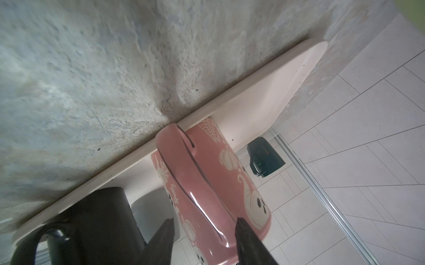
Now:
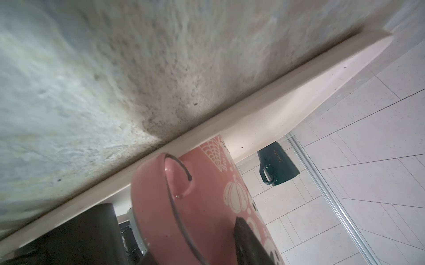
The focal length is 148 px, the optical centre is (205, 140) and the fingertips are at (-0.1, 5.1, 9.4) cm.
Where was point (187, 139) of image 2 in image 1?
[190, 118]
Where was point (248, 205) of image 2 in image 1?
[238, 167]
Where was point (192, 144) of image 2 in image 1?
[194, 122]
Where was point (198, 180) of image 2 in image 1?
[199, 148]
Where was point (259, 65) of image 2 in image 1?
[239, 61]
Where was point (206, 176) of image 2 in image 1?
[205, 145]
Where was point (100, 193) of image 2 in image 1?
[124, 164]
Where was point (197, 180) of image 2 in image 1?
[198, 148]
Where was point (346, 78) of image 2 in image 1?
[305, 73]
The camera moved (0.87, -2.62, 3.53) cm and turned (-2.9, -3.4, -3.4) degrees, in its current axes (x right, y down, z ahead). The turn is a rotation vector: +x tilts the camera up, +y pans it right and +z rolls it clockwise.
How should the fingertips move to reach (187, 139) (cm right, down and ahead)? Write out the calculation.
Match in image 1: (190, 118)
Lens distortion: small
With the camera's turn undone = (190, 118) rotated by (2.9, 3.4, 3.4) degrees = (200, 110)
Shift in y = 110 − 139 = -29 px
Pixels from centre = 110 − 140 = -30 px
Depth = (focal length × move down − pixels from centre × move ahead) / shift = (148 × (-2.62) − (-30) × 3.53) / (-29) = (-387.76 − (-105.9)) / (-29) = -281.86 / (-29) = 9.7 cm
Right of the camera = (x − centre x) × depth / focal length = (187 − 205) × 9.7 / 148 = -1.2 cm
Down from the camera = (y − centre y) × depth / focal length = (139 − 140) × 9.7 / 148 = -0.1 cm
From the fingertips = (right, down, depth) − fingertips = (-1.2, -0.1, 9.7) − (-0.1, 5.1, 9.4) = (-1.1, -5.2, 0.3) cm
Is that point where the fingertips would close? no
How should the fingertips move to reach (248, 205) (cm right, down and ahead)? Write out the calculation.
Match in image 1: (238, 167)
Lens distortion: small
With the camera's turn undone = (238, 167) rotated by (2.9, 3.4, 3.4) degrees = (246, 162)
Shift in y = 162 − 205 = -43 px
Pixels from centre = 162 − 140 = 22 px
Depth = (focal length × move down − pixels from centre × move ahead) / shift = (148 × (-2.62) − 22 × 3.53) / (-43) = (-387.76 − 77.66) / (-43) = -465.42 / (-43) = 10.8 cm
Right of the camera ≈ 3.1 cm
Down from the camera ≈ 4.4 cm
From the fingertips = (right, down, depth) − fingertips = (3.1, 4.4, 10.8) − (-0.1, 5.1, 9.4) = (3.2, -0.7, 1.4) cm
Is that point where the fingertips would close? maybe
